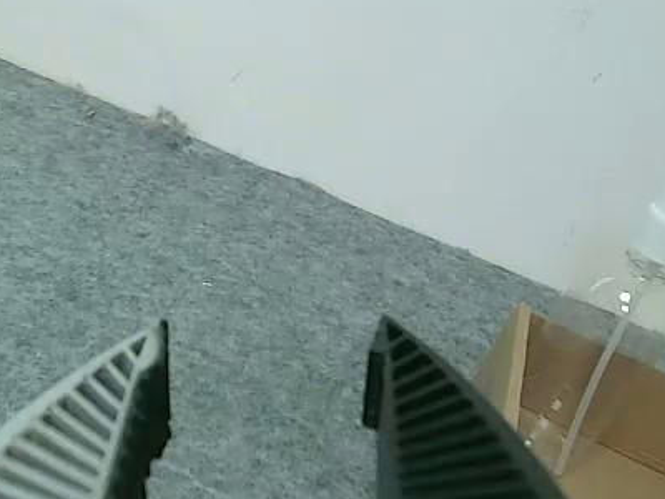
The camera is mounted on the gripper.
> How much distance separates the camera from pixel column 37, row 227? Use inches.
15.1
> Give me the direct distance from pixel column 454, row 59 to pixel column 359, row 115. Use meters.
0.069
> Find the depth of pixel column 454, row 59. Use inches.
18.0
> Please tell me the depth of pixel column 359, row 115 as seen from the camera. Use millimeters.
488
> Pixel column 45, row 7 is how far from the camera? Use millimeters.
510
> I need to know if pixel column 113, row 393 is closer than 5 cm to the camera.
no
